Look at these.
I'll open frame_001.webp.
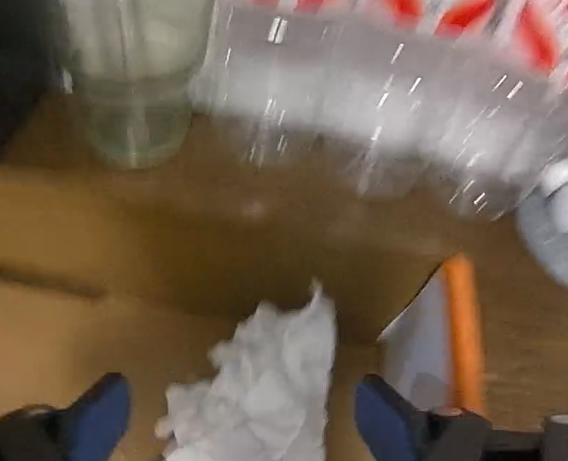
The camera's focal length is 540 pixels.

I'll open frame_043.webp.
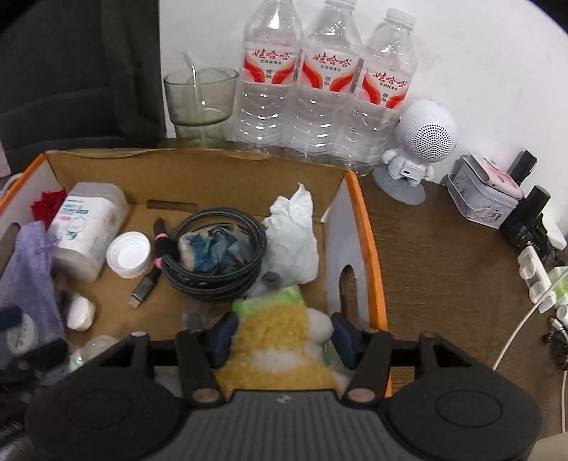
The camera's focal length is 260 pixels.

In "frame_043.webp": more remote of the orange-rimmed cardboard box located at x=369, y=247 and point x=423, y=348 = the orange-rimmed cardboard box located at x=369, y=247
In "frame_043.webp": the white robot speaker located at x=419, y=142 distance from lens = 25.5 cm
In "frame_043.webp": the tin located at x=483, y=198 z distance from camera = 29.1 cm
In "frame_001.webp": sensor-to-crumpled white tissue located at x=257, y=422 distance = 17.4 cm
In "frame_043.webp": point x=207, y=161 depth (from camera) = 20.4 cm
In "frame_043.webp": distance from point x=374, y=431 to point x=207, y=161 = 21.5 cm
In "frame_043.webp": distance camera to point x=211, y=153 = 20.0 cm
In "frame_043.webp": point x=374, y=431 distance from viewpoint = 4.3 cm
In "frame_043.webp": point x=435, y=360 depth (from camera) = 6.8 cm
